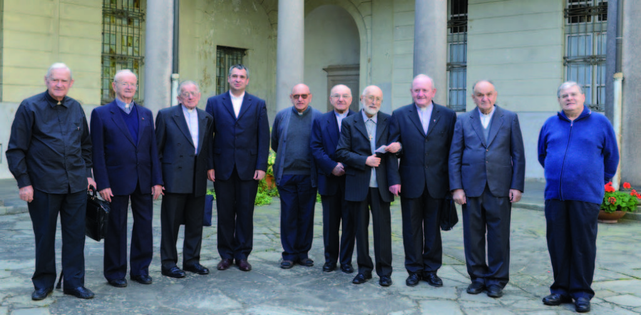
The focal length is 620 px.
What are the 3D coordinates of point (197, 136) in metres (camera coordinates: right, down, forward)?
(-1.17, -0.20, 5.89)

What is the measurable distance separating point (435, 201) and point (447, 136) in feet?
1.94

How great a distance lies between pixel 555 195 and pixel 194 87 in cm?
338

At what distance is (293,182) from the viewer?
630cm

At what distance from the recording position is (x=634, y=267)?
624 centimetres

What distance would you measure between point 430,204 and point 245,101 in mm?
2069

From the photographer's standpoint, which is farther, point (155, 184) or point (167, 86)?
point (167, 86)

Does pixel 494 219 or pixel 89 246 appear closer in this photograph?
pixel 494 219

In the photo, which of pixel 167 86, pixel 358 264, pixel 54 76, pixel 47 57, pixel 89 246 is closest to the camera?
pixel 54 76

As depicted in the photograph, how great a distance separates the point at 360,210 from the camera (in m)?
5.65

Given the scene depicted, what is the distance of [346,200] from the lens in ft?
19.0

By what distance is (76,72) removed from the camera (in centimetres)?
1336

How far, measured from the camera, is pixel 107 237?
5312mm

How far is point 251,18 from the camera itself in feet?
54.1

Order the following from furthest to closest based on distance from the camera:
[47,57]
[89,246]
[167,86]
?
1. [47,57]
2. [167,86]
3. [89,246]

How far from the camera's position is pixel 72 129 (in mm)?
4922

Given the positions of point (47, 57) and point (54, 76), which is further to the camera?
point (47, 57)

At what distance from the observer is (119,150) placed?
5281 mm

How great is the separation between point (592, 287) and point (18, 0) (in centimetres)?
1180

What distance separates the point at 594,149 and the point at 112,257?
4.09m

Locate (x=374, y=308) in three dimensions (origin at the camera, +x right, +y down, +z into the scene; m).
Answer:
(0.42, 1.18, 4.83)

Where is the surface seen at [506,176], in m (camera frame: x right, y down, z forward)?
(1.57, 0.16, 5.21)

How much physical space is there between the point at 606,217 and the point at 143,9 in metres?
10.9
